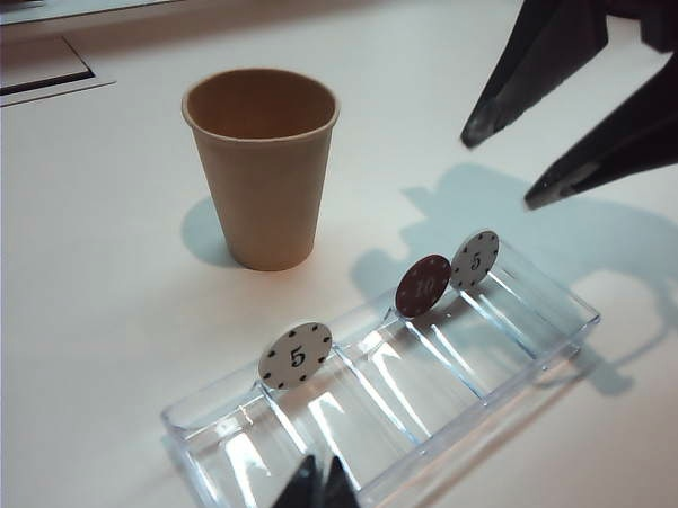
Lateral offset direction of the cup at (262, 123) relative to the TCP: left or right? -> Left
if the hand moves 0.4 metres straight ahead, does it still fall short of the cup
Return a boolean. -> False
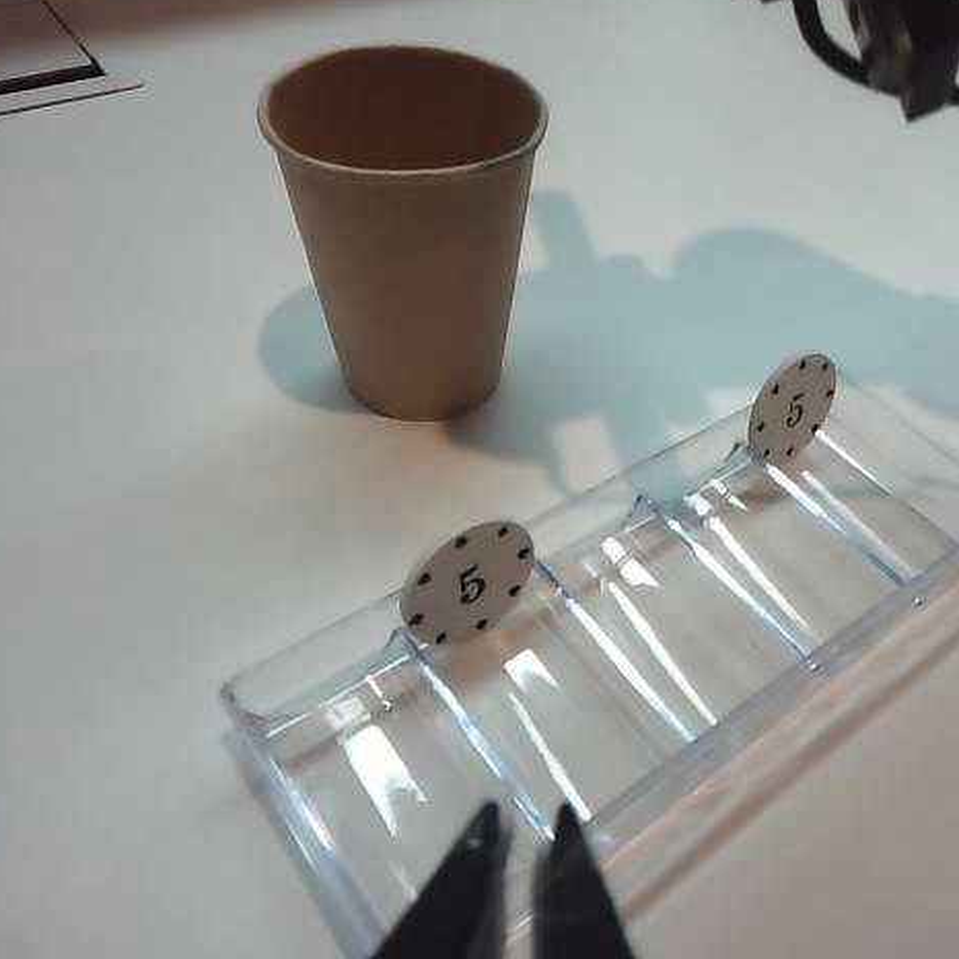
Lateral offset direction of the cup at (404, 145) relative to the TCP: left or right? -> Left
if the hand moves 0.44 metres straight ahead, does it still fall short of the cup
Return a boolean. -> False
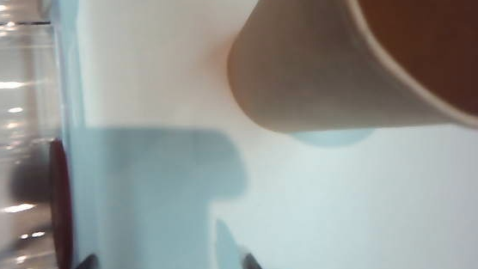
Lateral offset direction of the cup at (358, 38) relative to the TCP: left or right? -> Right
